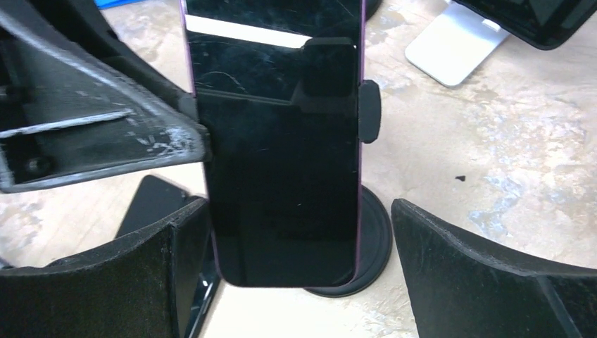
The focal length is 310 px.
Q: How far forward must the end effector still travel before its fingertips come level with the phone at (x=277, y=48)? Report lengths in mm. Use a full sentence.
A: Measured along the approach axis, the fingertips are short of the phone at (x=277, y=48) by 32 mm.
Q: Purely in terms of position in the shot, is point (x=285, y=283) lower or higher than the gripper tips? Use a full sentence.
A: In the shot, point (x=285, y=283) appears lower than the gripper tips.
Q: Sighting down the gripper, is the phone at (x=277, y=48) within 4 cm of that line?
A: nope
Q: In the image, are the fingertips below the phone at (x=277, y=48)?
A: Yep.
